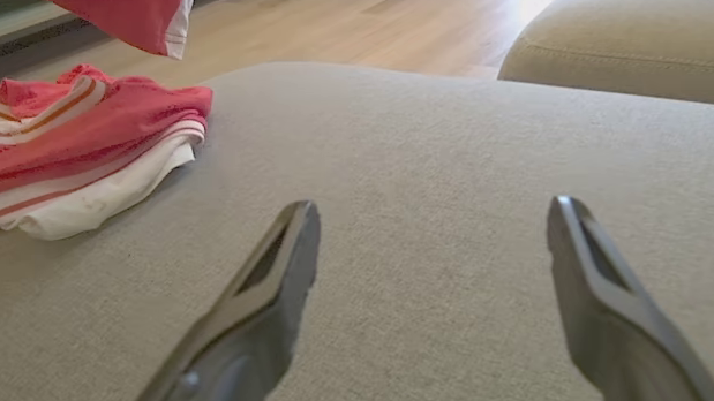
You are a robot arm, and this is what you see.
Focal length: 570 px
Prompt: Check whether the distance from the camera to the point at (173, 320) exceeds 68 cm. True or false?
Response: False

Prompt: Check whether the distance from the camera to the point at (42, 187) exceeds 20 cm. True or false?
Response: True

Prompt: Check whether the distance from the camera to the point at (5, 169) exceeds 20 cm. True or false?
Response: True

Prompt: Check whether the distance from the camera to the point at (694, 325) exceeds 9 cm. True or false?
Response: True

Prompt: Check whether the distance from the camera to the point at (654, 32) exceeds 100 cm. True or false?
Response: False

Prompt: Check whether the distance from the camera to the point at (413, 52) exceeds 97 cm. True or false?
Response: True

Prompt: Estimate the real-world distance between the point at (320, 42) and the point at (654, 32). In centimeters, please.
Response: It's about 139.2 cm.

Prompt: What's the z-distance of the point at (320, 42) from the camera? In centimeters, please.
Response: That's 182.9 cm.

